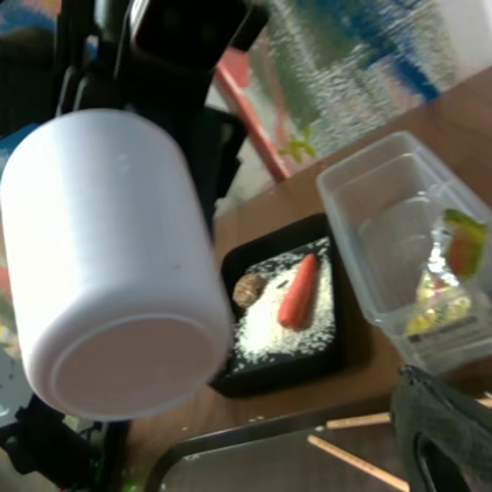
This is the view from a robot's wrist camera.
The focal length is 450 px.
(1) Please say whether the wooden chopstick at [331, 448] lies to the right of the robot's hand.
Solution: yes
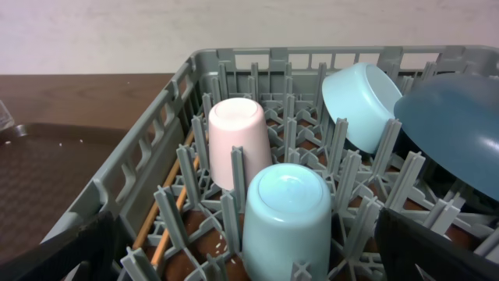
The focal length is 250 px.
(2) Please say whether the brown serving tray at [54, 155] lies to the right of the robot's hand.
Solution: no
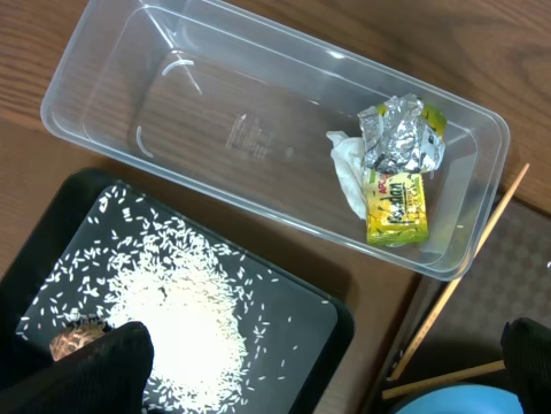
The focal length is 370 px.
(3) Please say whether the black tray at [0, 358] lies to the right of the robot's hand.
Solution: no
